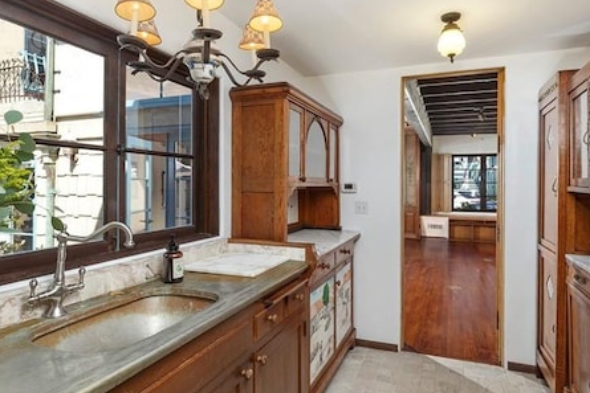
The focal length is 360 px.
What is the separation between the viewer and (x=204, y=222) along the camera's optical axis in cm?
227

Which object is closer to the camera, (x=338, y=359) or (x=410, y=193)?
(x=338, y=359)

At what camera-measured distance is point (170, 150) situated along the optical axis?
2.06 metres

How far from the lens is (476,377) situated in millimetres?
2630

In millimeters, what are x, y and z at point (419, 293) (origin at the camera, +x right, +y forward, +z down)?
(1602, 4584, 1230)

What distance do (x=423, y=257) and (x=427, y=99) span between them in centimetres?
297

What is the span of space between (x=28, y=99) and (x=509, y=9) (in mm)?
2501

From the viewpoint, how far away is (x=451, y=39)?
2.05 meters

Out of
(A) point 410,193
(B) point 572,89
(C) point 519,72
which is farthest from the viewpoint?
(A) point 410,193

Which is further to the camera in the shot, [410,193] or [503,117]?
[410,193]

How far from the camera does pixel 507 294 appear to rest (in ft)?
9.20

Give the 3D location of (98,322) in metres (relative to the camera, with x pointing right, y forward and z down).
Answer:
(-0.70, 1.34, 0.45)

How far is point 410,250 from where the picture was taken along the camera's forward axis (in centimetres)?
714

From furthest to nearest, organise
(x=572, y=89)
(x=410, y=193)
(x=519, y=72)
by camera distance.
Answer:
(x=410, y=193) > (x=519, y=72) > (x=572, y=89)

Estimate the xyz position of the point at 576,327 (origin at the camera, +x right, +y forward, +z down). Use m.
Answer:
(1.53, 1.92, 0.71)

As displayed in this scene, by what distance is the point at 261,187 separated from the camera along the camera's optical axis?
2.31 m

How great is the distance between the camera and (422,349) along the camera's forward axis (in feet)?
10.1

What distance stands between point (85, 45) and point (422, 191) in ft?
27.7

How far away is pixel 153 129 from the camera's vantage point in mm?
1936

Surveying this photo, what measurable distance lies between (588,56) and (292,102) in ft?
7.40

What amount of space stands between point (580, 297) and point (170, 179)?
7.48ft

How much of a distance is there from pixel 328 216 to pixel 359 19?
172 cm

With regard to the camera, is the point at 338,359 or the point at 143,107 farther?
the point at 338,359
